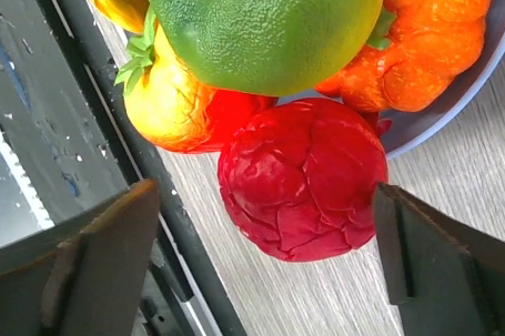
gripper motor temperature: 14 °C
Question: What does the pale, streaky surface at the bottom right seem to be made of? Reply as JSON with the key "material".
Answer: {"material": "wood or wood-effect laminate"}

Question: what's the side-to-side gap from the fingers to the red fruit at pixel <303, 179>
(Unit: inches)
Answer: right by 0.5 inches

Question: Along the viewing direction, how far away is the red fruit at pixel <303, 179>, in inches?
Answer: ~5.7 inches

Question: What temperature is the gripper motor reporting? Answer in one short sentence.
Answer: The gripper motor is reporting 14 °C.

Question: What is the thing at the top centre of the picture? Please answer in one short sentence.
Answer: It looks like a green citrus fruit with bumpy skin, possibly an artificial one.

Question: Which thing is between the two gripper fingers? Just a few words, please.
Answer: a round, wrinkled red object

